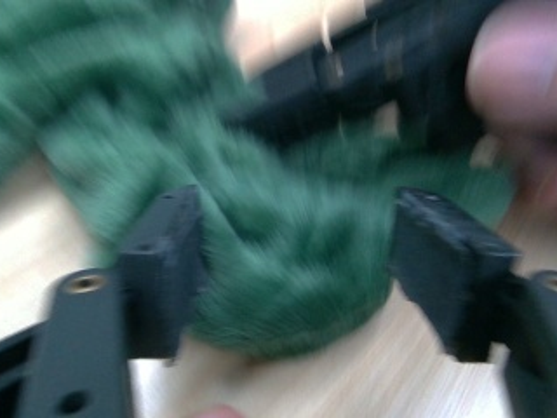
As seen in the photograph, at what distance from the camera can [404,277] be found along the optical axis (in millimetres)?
88

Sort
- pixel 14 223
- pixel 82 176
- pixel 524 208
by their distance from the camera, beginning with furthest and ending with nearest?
pixel 524 208 → pixel 14 223 → pixel 82 176

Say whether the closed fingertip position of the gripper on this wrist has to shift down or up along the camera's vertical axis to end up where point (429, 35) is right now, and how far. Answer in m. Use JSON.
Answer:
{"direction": "up", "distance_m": 0.051}

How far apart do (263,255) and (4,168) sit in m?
0.092

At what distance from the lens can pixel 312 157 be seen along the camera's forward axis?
12.7 cm

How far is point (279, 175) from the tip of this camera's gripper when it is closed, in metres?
0.015

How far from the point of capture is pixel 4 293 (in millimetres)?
117

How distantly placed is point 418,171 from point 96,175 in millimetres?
104

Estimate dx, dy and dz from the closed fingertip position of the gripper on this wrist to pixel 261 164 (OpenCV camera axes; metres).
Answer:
(-0.010, -0.016, 0.008)

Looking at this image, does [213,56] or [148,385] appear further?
[213,56]

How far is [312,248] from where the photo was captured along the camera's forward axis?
109 mm

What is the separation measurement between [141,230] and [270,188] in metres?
0.049

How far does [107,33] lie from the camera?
129mm

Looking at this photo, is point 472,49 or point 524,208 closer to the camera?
point 472,49

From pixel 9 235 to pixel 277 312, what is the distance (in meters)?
0.101

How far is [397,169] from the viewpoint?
13.3 centimetres

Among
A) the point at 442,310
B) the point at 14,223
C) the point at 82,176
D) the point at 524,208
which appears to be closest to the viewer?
the point at 442,310

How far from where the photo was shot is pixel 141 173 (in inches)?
4.17

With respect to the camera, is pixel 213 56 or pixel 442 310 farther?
pixel 213 56

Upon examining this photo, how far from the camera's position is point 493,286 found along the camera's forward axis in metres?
0.067

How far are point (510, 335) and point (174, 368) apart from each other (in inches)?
3.56

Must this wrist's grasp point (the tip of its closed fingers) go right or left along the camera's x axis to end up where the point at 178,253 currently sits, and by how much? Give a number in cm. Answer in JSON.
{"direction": "left", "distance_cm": 2.3}

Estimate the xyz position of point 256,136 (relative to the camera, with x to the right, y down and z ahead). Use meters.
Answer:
(-0.007, -0.023, 0.122)

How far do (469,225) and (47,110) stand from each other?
12.4cm

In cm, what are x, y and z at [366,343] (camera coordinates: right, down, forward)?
(3.0, 4.6, 13.1)

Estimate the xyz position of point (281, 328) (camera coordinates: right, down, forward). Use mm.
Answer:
(1, 31, 99)

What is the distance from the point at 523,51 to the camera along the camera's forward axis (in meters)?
0.102
